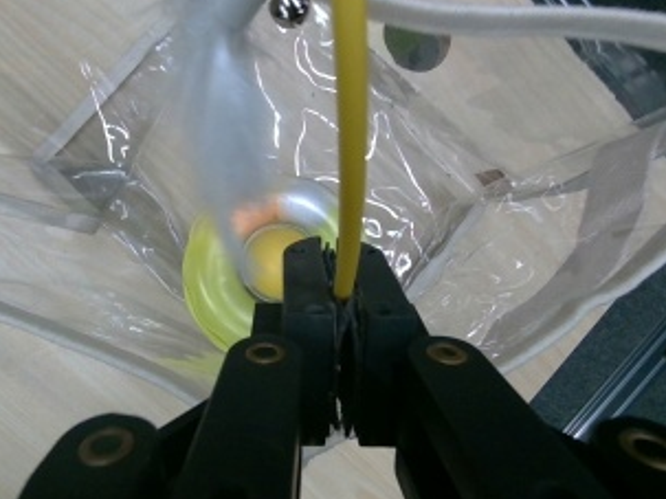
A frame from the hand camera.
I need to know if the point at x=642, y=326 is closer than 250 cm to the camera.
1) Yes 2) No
1
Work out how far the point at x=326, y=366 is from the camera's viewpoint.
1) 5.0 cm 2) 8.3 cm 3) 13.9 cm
2
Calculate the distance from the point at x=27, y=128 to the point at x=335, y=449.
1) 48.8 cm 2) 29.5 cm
2
